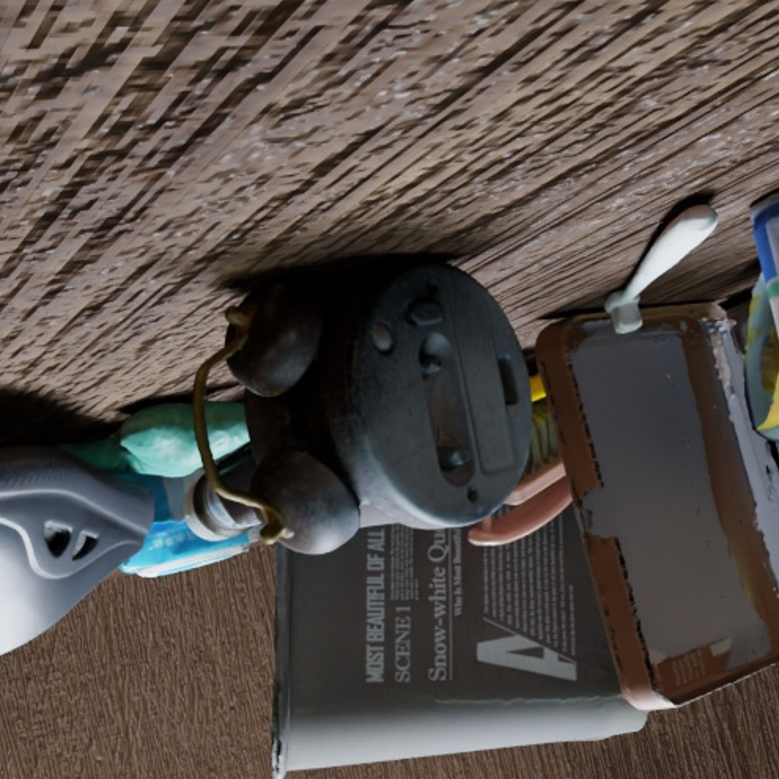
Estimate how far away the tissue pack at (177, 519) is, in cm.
85.4
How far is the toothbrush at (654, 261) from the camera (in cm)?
53.6
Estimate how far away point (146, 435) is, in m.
0.618
